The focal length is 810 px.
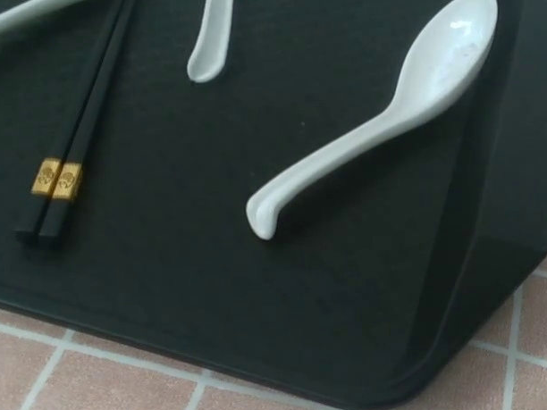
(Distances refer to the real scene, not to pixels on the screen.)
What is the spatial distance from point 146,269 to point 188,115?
83mm

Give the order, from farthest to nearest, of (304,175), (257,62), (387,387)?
(257,62), (304,175), (387,387)

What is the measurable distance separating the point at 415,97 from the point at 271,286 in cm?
10.8

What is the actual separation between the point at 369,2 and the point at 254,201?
0.529ft

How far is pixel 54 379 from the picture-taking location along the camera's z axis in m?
0.259

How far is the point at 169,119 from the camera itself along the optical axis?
0.342 meters

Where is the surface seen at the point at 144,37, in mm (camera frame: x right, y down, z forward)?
(-60, -78, 380)

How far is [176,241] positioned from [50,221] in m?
0.045

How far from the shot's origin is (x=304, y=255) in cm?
29.1

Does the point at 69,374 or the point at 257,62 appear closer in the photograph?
the point at 69,374

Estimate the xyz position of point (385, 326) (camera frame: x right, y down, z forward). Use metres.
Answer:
(0.038, 0.041, 0.270)

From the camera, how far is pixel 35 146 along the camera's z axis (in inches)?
12.97

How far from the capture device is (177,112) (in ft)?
1.133

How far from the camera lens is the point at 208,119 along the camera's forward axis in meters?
0.342

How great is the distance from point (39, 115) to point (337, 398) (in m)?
0.181

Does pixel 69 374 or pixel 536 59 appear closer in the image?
pixel 69 374

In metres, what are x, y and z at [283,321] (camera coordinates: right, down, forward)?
(0.003, 0.039, 0.272)

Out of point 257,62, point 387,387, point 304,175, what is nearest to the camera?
point 387,387

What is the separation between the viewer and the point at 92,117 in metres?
0.336

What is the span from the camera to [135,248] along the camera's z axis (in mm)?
293

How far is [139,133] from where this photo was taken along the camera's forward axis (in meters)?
0.335

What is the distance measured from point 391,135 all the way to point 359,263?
0.058m
